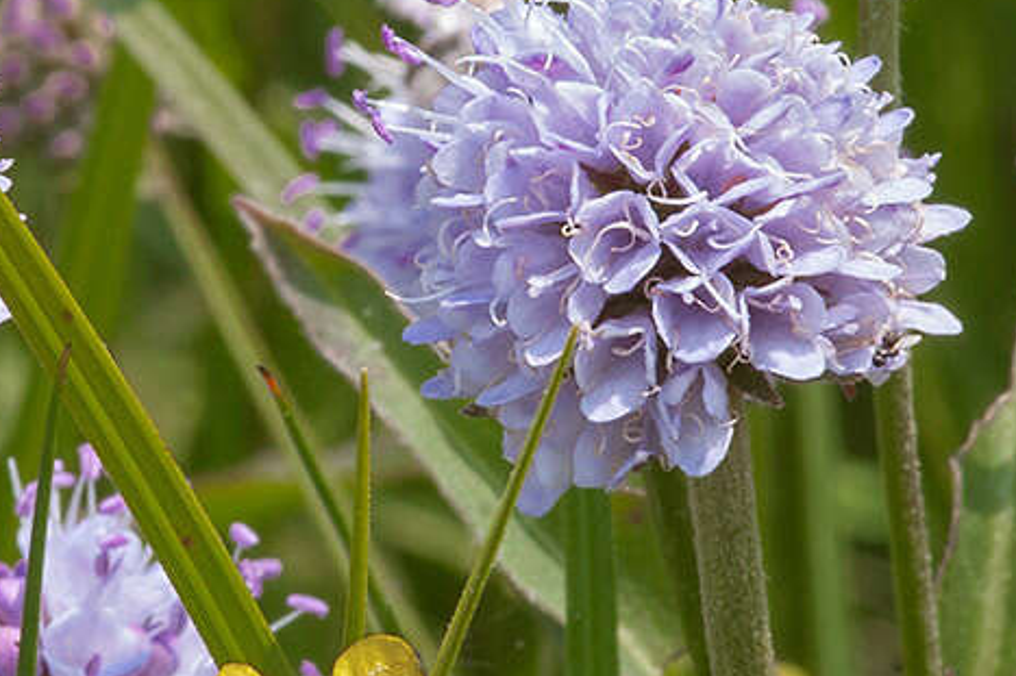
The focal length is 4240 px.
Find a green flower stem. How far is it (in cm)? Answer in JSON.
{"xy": [910, 559], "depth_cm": 22.0}
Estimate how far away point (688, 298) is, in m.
0.18
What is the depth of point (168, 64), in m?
0.28
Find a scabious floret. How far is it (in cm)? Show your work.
Pixel: (640, 203)
Opposite edges: (362, 94), (956, 329)
Apparent size = sqrt((956 - 362)**2 + (329 - 94)**2) = 639 px
Physical size ~ 2.9 cm
Distance = focal length * physical size / apparent size = 4240 * 2.9 / 639 = 19.2 cm
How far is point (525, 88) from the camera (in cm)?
19.2
